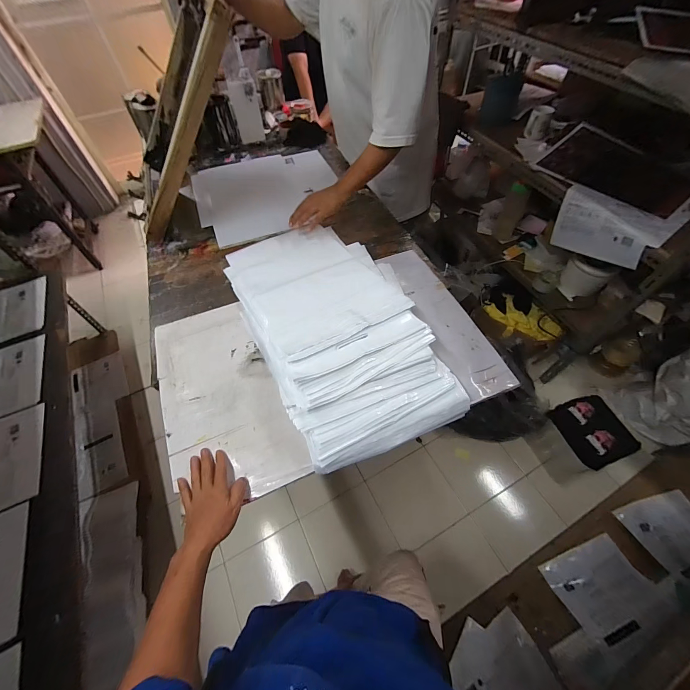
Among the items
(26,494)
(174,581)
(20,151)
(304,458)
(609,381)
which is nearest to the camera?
(174,581)

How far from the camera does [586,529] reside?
1.231 m

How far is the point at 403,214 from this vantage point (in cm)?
115.9

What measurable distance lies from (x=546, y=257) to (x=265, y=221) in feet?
3.886

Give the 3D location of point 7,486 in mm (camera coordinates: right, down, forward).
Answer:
(-970, 408, 888)

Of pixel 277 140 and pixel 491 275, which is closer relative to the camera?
pixel 277 140

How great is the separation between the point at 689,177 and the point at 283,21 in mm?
1349

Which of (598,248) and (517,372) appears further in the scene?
(517,372)

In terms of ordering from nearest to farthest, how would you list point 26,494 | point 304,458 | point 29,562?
point 304,458 → point 29,562 → point 26,494

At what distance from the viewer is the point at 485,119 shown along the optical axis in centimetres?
140.9

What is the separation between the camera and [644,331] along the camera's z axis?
1333 millimetres

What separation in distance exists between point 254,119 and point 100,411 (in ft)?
4.929

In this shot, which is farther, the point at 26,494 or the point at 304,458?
the point at 26,494

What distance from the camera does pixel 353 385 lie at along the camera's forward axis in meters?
0.582

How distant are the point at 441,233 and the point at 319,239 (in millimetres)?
1242

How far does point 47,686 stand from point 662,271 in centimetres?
190.6

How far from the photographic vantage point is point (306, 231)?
36.45 inches

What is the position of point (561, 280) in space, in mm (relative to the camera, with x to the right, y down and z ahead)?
(936, -277, 1335)

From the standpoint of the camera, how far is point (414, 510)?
1270mm

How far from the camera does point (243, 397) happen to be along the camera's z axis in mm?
642

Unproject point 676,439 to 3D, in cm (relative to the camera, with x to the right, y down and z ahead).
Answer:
(136.8, 39.0, 127.6)

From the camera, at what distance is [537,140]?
4.232 ft

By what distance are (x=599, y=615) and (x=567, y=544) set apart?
0.220 meters
